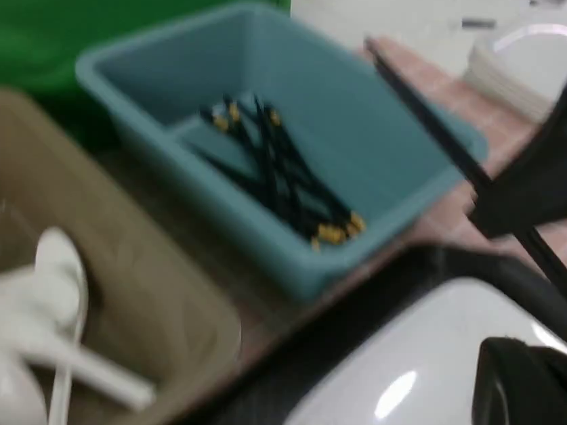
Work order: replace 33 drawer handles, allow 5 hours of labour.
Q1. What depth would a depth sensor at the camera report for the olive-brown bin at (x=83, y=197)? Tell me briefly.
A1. 41.8 centimeters from the camera.

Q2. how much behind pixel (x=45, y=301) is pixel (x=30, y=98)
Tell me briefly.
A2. It's 8.6 centimeters farther away.

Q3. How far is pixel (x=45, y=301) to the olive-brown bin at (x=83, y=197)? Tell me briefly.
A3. The distance is about 7.5 centimeters.

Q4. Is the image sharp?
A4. No, the whole picture is rather soft and blurry.

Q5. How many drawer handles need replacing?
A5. 33 drawer handles.

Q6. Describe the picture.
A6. A black gripper reaches in from the right over a table with a teal bin of dark stick-like items, a brown bin of white utensils, and a shiny white object with a black rim.

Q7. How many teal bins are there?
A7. Just one.

